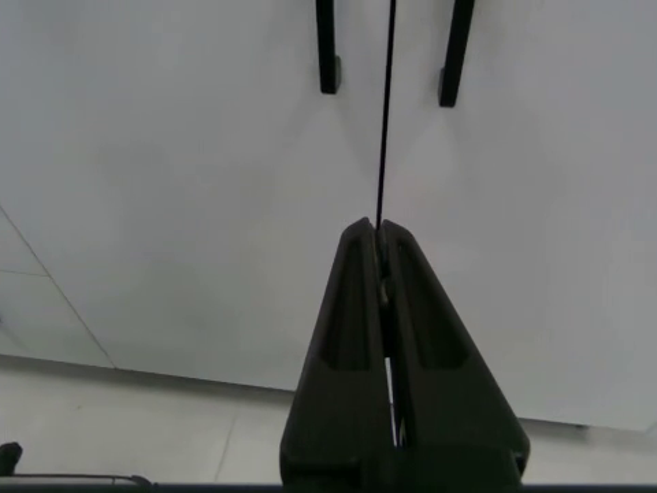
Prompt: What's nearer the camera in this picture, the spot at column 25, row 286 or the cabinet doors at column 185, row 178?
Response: It's the cabinet doors at column 185, row 178.

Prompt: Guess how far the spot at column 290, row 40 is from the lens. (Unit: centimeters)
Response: 27.5 cm or so.

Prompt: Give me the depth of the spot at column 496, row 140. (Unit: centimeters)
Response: Roughly 30.2 cm from the viewpoint.

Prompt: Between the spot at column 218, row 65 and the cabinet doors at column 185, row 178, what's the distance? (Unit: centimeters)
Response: About 11.3 cm.

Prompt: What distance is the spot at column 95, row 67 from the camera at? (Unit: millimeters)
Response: Depth: 310 mm.

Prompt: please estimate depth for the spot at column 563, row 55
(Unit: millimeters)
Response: Approximately 255 mm.

